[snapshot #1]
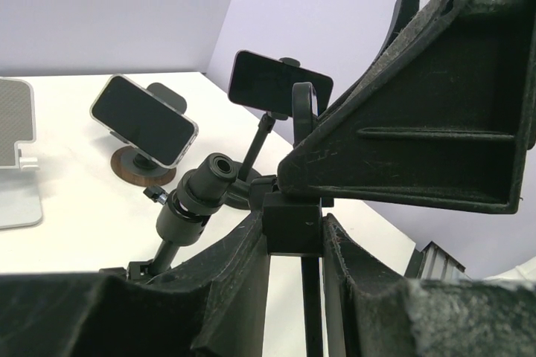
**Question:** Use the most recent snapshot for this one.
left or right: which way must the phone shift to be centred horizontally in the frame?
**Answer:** Right

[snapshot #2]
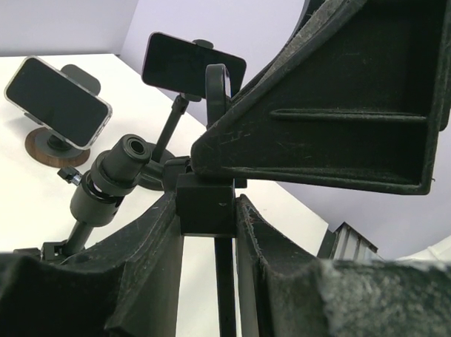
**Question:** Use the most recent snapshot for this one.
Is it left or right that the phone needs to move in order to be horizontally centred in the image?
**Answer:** Right

